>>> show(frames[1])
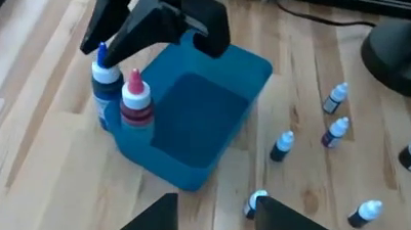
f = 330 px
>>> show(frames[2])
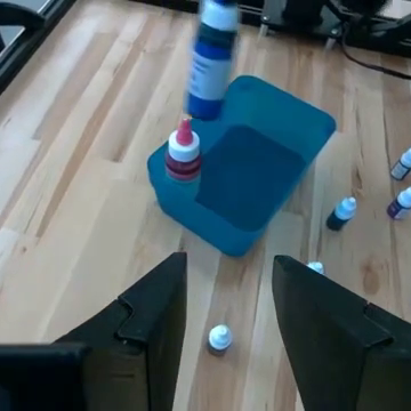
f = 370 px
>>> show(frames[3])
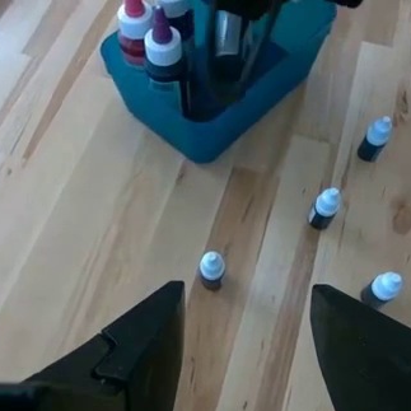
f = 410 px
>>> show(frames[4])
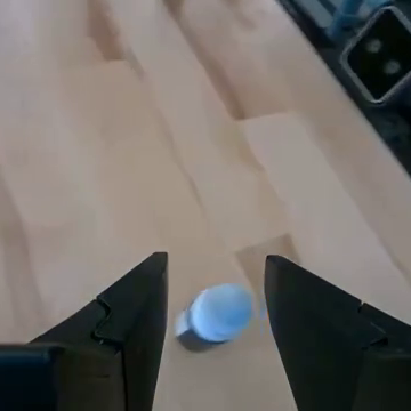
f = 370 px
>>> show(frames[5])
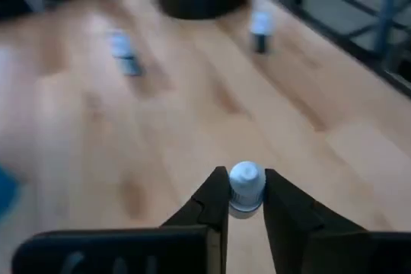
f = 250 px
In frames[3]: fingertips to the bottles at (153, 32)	Left 5.7 centimetres, up 9.0 centimetres, forward 22.8 centimetres.
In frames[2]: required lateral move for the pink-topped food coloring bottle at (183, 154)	Left.
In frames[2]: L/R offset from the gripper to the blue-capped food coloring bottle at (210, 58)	Left 0.5 centimetres.
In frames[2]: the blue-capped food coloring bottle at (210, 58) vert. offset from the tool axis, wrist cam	Up 6.7 centimetres.
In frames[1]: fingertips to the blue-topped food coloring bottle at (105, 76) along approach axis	23.9 centimetres.
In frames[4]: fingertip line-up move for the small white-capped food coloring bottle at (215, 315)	Left 0.2 centimetres, down 1.6 centimetres.
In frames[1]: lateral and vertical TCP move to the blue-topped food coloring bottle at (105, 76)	Left 9.8 centimetres, up 1.5 centimetres.
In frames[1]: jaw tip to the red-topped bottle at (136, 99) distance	22.6 centimetres.
